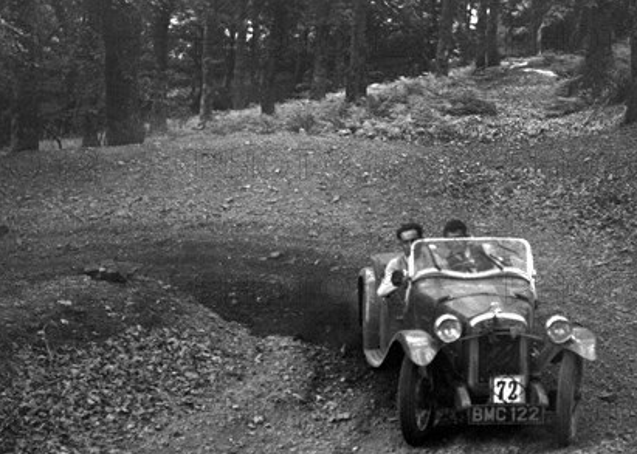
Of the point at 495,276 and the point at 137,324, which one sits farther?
the point at 137,324

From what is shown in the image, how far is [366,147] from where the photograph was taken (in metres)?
19.9

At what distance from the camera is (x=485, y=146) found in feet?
67.9

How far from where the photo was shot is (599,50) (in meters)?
25.7

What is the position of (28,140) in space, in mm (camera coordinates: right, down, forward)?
(-5824, -1745, 21715)

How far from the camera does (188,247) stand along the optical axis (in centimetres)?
1523

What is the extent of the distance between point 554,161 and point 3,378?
37.6 feet

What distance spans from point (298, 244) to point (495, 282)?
5.90 meters

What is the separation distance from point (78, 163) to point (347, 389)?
10.2 metres

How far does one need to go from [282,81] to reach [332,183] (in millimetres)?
25844

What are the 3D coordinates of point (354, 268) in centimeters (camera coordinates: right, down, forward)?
(48, 56, 1427)

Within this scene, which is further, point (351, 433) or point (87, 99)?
point (87, 99)

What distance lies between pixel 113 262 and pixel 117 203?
391 centimetres

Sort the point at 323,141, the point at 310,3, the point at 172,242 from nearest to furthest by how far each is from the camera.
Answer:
the point at 172,242 < the point at 323,141 < the point at 310,3

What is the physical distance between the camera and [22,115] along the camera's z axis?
21.8 m

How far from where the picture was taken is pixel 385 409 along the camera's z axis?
10.2 meters

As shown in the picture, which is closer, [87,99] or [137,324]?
[137,324]

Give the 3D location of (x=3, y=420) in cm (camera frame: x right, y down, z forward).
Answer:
(-289, 178, 992)

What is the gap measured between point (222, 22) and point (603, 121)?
620 inches

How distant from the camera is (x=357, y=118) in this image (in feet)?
73.5

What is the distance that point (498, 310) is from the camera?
30.1ft

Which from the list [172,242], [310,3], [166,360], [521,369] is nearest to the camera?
[521,369]

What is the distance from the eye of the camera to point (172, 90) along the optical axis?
40.3 meters
